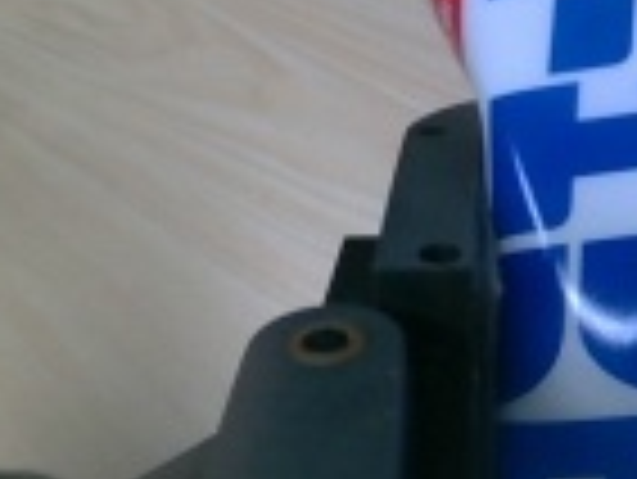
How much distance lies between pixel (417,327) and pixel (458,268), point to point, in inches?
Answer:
Measured point to point, pixel (417,327) and pixel (458,268) are 0.2 in apart.
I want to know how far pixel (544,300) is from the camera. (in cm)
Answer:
In this image, the depth of pixel (544,300) is roughly 7.9 cm.
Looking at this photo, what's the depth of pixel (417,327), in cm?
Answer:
The depth of pixel (417,327) is 7.4 cm.
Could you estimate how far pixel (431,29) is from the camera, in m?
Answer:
The camera sees pixel (431,29) at a depth of 0.330 m.
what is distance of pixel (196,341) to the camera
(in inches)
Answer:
Pixel (196,341) is at a depth of 11.0 in.
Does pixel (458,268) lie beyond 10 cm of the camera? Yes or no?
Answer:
No
